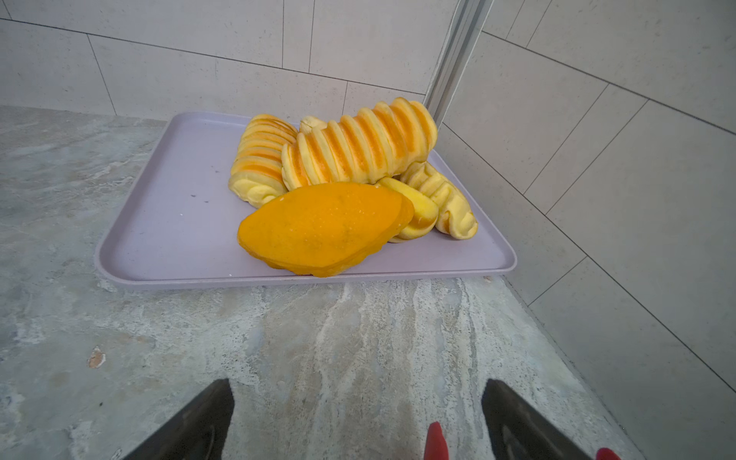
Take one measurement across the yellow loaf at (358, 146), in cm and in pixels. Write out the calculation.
Real size ≈ 14.3 cm
Edges: (282, 163), (436, 129)
Apparent size = √((436 - 282)² + (163 - 129)²) = 158 px
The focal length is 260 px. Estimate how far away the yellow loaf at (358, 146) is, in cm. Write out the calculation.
Distance = focal length · real size / apparent size = 260 · 14.3 / 158 = 23.5 cm
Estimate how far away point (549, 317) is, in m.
0.307
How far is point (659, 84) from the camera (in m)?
0.221
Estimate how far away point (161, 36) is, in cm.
30.6
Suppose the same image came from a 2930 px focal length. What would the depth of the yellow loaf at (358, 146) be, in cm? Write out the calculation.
Distance = focal length · real size / apparent size = 2930 · 14.3 / 158 = 265.2 cm
